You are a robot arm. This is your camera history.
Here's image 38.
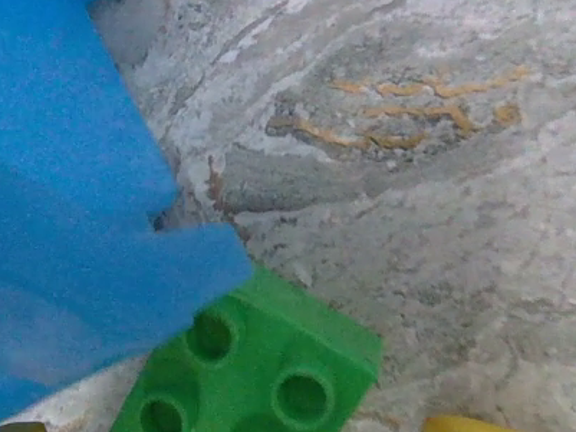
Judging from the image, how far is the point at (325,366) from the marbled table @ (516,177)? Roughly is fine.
4 cm
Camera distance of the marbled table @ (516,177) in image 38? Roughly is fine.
9 cm
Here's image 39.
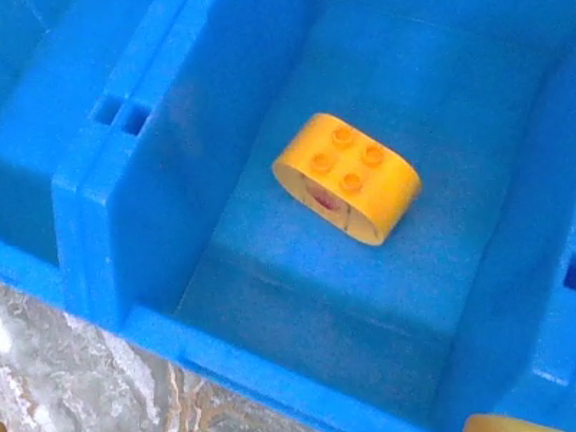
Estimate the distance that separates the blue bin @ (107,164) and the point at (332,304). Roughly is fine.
13 cm
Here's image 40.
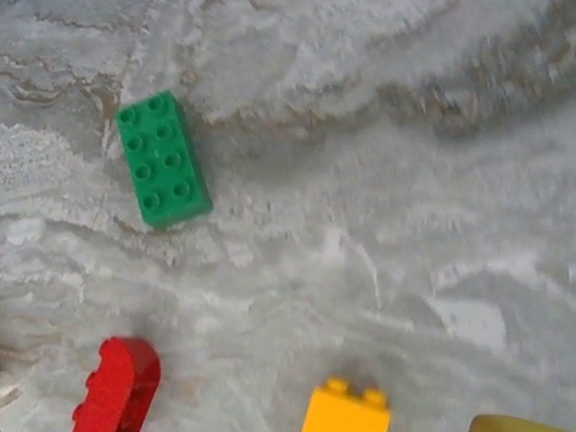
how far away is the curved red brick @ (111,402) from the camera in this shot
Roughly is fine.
24 cm
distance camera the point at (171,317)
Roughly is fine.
28 cm
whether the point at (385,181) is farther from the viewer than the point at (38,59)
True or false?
false
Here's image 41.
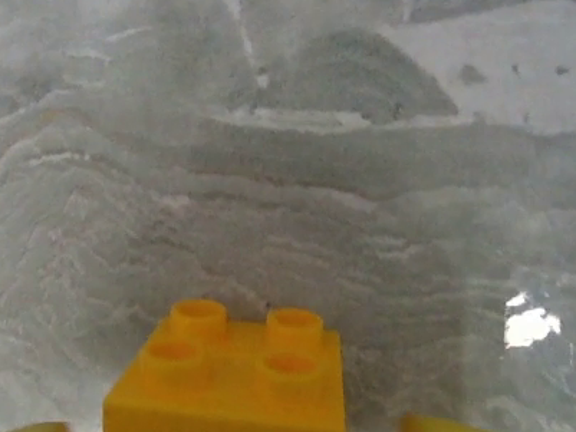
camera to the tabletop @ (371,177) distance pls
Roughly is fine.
9 cm
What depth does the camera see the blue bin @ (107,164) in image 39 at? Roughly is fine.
18 cm
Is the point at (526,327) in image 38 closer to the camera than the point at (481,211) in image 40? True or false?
true
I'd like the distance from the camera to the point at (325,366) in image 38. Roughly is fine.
8 cm
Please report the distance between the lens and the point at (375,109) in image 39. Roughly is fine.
31 cm
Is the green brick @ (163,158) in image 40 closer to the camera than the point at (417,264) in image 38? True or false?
false
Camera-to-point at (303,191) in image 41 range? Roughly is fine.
10 cm
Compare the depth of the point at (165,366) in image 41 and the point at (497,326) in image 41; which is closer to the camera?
the point at (165,366) in image 41
